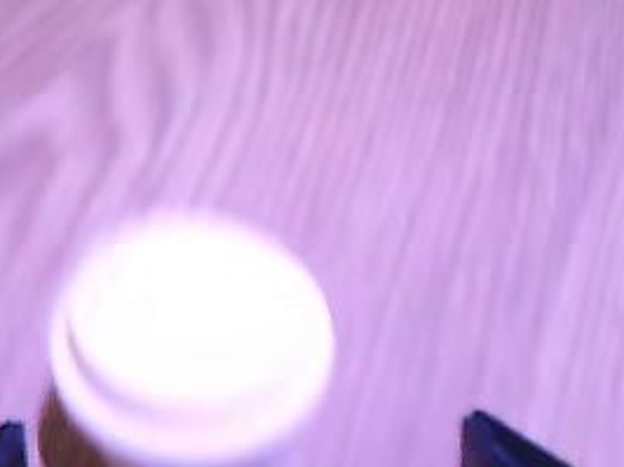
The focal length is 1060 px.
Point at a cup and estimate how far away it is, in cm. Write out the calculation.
Pixel: (193, 341)
Endpoints: (57, 304), (294, 433)
Size in pixels = √((294 − 57)² + (433 − 304)²) = 270 px
Physical size ≈ 3.4 cm
Distance from the camera = focal length × physical size / size in pixels = 1060 × 3.4 / 270 = 13.3 cm
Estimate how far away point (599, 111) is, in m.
0.222
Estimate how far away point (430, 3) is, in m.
0.250
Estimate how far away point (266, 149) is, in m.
0.216
